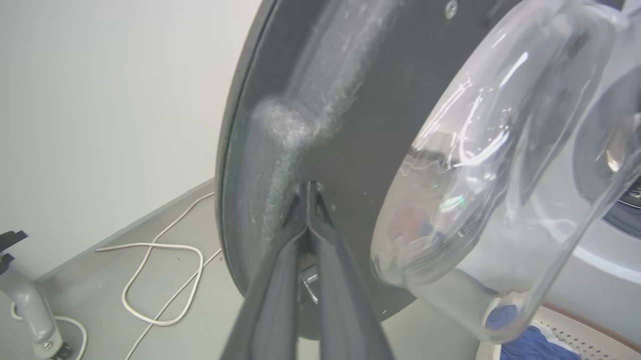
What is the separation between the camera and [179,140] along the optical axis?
0.75 metres

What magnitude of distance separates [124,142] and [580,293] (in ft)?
3.65

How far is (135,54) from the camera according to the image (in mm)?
581

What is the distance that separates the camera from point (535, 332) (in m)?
0.45

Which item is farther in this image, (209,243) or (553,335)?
(209,243)

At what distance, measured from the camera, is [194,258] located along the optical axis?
0.72 m

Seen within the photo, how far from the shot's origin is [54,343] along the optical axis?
1.585 ft

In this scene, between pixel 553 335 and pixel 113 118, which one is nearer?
pixel 553 335

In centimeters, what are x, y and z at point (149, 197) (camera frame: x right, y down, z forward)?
(-53.2, 7.7, 76.4)

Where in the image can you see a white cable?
(165, 249)

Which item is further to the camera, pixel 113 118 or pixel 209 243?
pixel 209 243

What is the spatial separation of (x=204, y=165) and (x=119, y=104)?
0.30m

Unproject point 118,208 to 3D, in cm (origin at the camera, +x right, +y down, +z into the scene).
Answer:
(-59.5, 10.7, 71.5)

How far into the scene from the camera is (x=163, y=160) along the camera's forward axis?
0.74 metres

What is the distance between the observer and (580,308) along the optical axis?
465mm

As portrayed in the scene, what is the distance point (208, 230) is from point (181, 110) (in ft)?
1.26

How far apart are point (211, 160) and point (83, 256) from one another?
47.4 centimetres

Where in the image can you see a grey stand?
(24, 299)

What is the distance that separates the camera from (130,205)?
737 millimetres
